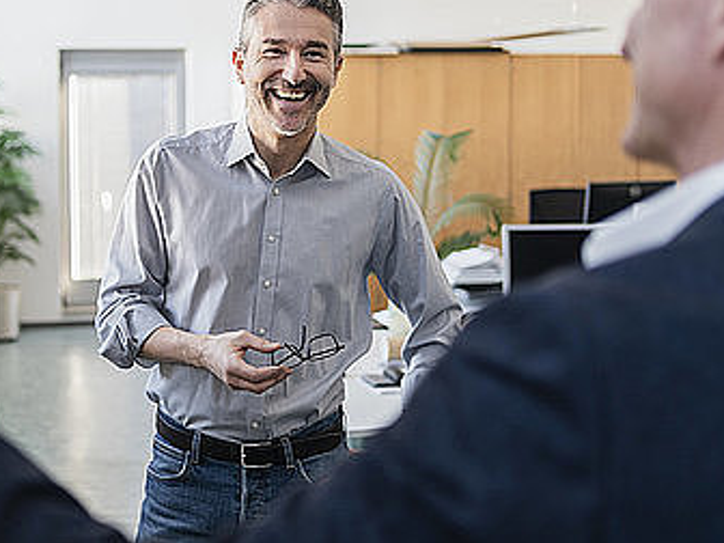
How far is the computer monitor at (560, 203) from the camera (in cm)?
718.8
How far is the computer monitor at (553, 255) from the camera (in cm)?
403.1
